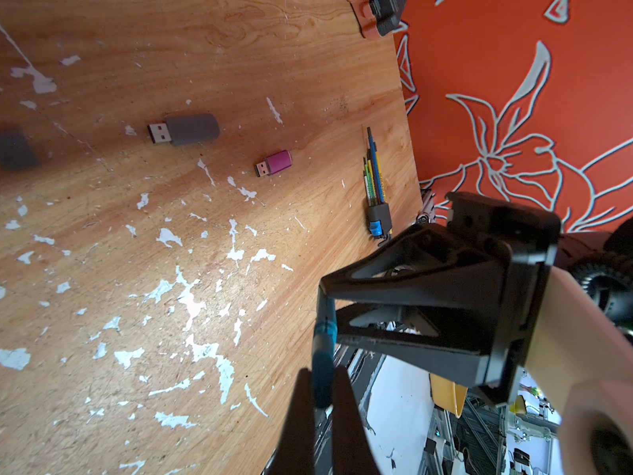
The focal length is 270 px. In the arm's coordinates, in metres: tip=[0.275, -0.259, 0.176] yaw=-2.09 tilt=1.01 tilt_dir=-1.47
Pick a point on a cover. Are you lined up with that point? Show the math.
Cover: at (323, 380)
Going straight down, the gripper lands at: (152, 313)
Error right in the picture ≈ -0.006 m (measured parallel to the ground, though from here the point appears right of the landing spot)
Error up in the picture ≈ 0.003 m
Picture right, in the arm's axes = (cos(yaw), sin(yaw)) = (cos(-2.09), sin(-2.09)) = (-0.496, -0.868)
Picture up, in the arm's axes = (-sin(yaw), cos(yaw)) = (0.868, -0.496)
Move = error right · picture right + error up · picture up = -0.006 · (-0.496, -0.868) + 0.003 · (0.868, -0.496) = (0.006, 0.004) m
New position = tip + move = (0.275, -0.259) + (0.006, 0.004) = (0.281, -0.255) m
Distance to move = √(0.006² + 0.004²) = 0.007 m
Lined up (within 0.02 m)? 0.007 < 0.02, so yes
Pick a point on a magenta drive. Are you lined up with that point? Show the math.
Magenta drive: at (273, 163)
Going straight down, the gripper lands at: (152, 313)
Error right in the picture ≈ 0.101 m
Error up in the picture ≈ 0.122 m
Picture right, in the arm's axes = (cos(yaw), sin(yaw)) = (cos(-2.09), sin(-2.09)) = (-0.496, -0.868)
Picture up, in the arm's axes = (-sin(yaw), cos(yaw)) = (0.868, -0.496)
Move = error right · picture right + error up · picture up = 0.101 · (-0.496, -0.868) + 0.122 · (0.868, -0.496) = (0.056, -0.148) m
New position = tip + move = (0.275, -0.259) + (0.056, -0.148) = (0.331, -0.407) m
Distance to move = √(0.056² + (-0.148)²) = 0.158 m
Lined up (within 0.02 m)? 0.158 ≥ 0.02, so no
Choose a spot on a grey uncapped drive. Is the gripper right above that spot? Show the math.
Grey uncapped drive: at (185, 130)
Going straight down, the gripper lands at: (152, 313)
Error right in the picture ≈ 0.014 m
Error up in the picture ≈ 0.127 m
Picture right, in the arm's axes = (cos(yaw), sin(yaw)) = (cos(-2.09), sin(-2.09)) = (-0.496, -0.868)
Picture up, in the arm's axes = (-sin(yaw), cos(yaw)) = (0.868, -0.496)
Move = error right · picture right + error up · picture up = 0.014 · (-0.496, -0.868) + 0.127 · (0.868, -0.496) = (0.103, -0.075) m
New position = tip + move = (0.275, -0.259) + (0.103, -0.075) = (0.378, -0.334) m
Distance to move = √(0.103² + (-0.075)²) = 0.127 m
Lined up (within 0.02 m)? 0.127 ≥ 0.02, so no
